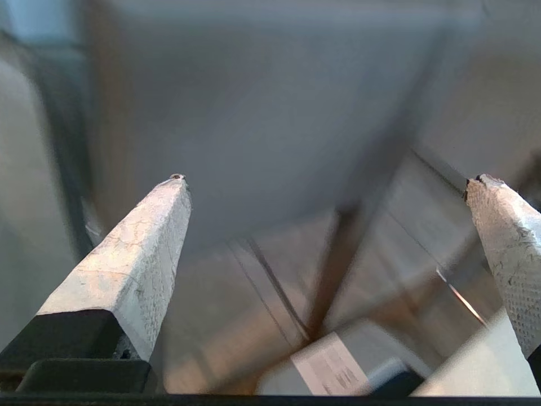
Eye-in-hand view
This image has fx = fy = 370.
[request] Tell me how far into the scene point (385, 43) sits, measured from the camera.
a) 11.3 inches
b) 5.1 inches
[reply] a) 11.3 inches
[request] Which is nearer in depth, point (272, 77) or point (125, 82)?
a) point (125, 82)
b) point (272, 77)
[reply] a) point (125, 82)
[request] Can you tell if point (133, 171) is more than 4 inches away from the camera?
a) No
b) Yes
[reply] b) Yes
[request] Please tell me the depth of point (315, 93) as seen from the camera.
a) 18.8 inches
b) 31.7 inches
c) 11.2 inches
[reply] c) 11.2 inches
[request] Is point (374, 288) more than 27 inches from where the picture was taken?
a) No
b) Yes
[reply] b) Yes
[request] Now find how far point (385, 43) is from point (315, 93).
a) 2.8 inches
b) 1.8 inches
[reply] a) 2.8 inches
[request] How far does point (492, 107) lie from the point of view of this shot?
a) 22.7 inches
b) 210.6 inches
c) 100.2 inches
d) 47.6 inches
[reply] d) 47.6 inches
